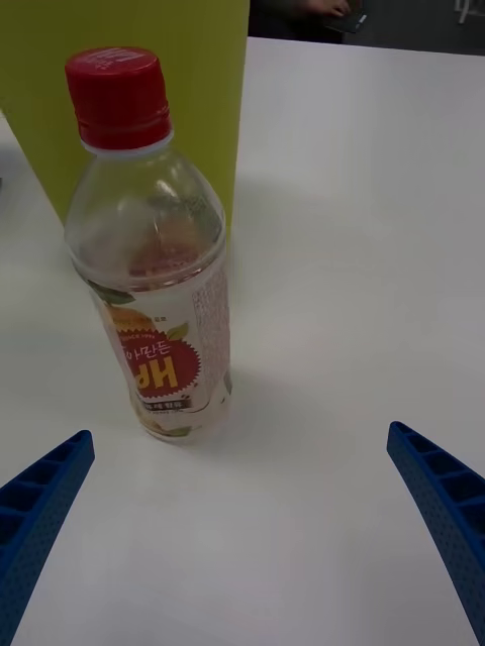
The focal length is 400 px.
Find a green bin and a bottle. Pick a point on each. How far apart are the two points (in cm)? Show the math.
Green bin: at (202, 71), depth ≈ 24.6 cm
Bottle: at (157, 252), depth ≈ 14.8 cm
Gap across the image ≈ 13.3 cm
Depth gap = 24.6 - 14.8 = 9.8 cm
Straight-line distance = sqrt(gap across the image^2 + depth gap^2) = sqrt(13.3^2 + 9.8^2) = 16.5 cm
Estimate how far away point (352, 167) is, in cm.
46.3
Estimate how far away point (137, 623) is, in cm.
18.8
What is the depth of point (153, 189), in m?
0.141
